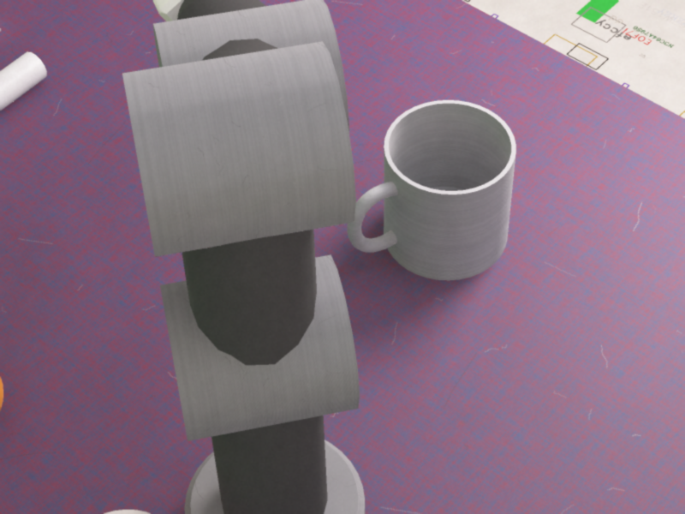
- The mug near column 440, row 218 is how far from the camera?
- 1.016 m
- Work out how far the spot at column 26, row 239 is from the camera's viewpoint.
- 1.098 m
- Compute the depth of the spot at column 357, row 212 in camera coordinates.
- 1.017 m
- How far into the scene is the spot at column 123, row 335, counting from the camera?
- 1.039 m
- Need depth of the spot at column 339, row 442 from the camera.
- 0.979 m
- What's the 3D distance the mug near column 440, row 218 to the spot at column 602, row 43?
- 1.604 m
